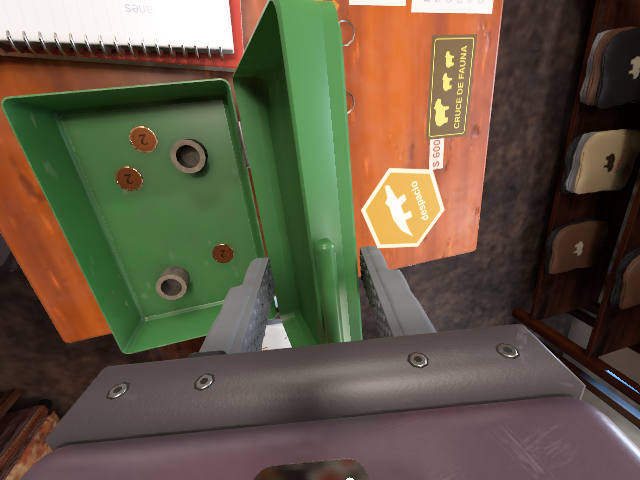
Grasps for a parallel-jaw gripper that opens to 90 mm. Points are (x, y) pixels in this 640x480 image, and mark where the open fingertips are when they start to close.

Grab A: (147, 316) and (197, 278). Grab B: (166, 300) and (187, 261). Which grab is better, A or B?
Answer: B

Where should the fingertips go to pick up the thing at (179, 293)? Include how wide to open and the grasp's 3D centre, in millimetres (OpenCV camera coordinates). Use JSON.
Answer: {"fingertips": [[149, 271], [197, 287]], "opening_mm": 54, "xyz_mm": [-170, 47, 334]}

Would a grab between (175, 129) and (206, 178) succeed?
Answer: Yes

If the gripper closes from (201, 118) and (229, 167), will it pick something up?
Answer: No

